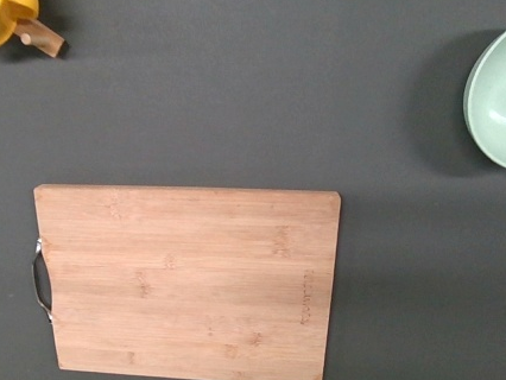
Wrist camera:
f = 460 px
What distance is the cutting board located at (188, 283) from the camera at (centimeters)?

around 52.2 centimeters

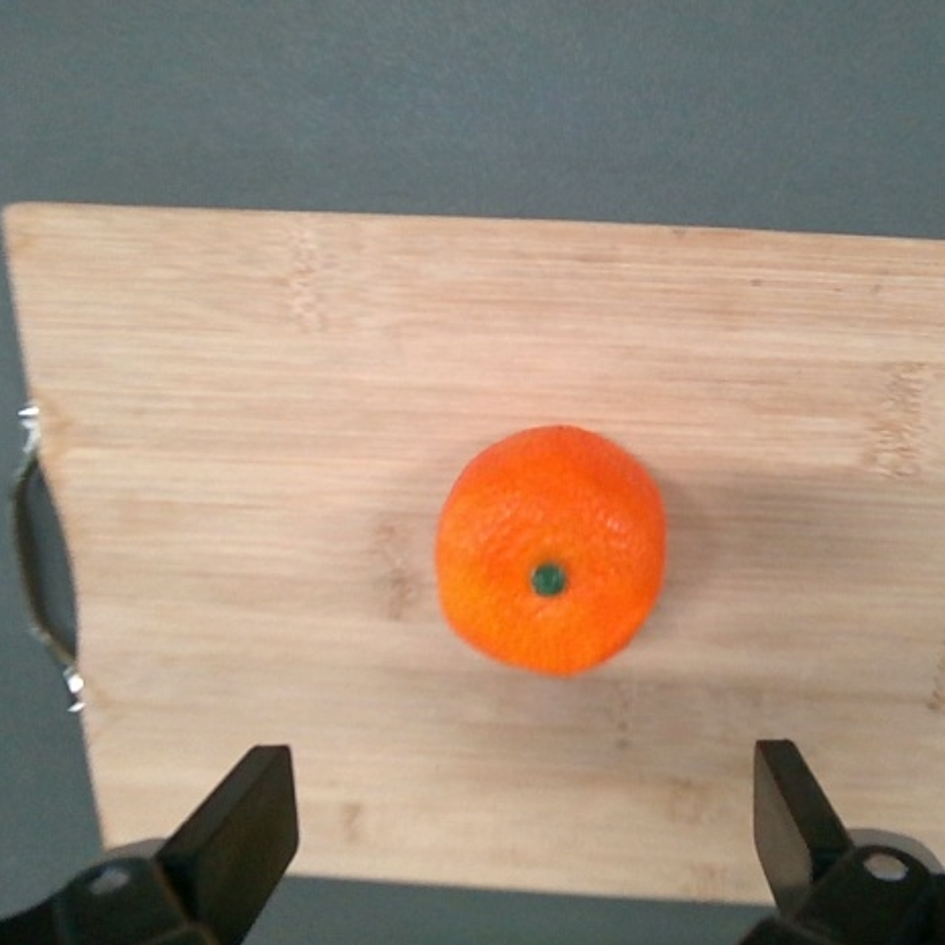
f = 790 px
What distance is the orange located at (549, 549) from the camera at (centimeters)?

around 20.0 centimeters

